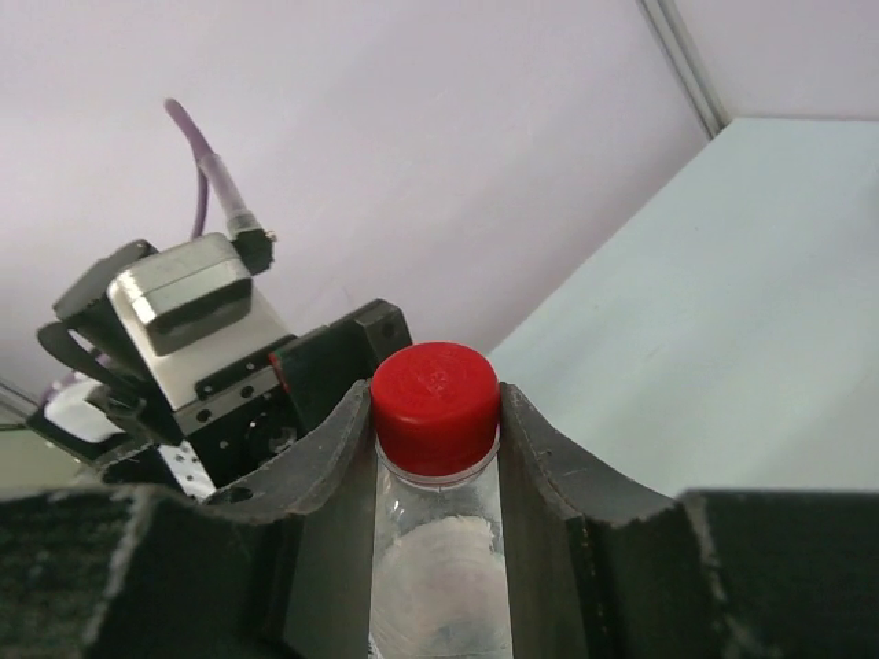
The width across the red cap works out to 3 cm.
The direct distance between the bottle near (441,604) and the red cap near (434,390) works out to 7 cm.
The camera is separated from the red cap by 13 cm.
